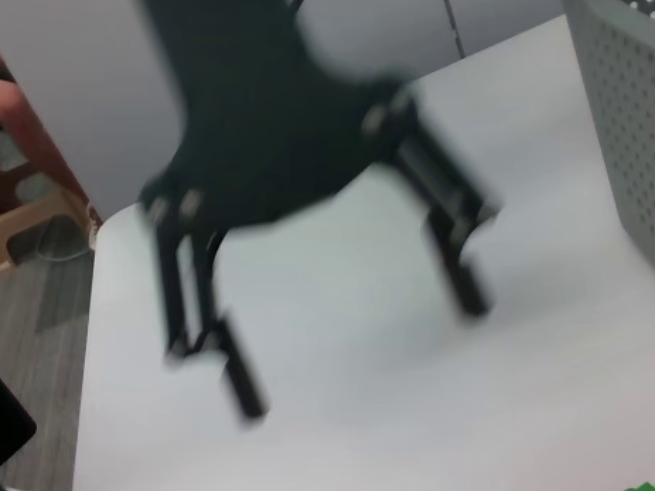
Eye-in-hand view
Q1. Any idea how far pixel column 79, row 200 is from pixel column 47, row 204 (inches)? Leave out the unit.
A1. 3.3

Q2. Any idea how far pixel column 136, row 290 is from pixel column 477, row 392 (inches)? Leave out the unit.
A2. 11.2

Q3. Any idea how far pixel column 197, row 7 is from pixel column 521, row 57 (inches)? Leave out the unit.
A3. 17.1

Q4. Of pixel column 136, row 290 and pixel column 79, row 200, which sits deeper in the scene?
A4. pixel column 79, row 200

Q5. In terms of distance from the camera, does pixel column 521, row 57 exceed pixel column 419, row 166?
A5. yes

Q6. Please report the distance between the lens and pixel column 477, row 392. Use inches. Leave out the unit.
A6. 16.6

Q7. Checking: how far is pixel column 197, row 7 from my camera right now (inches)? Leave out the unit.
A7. 12.0

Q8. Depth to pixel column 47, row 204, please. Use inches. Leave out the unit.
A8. 89.3

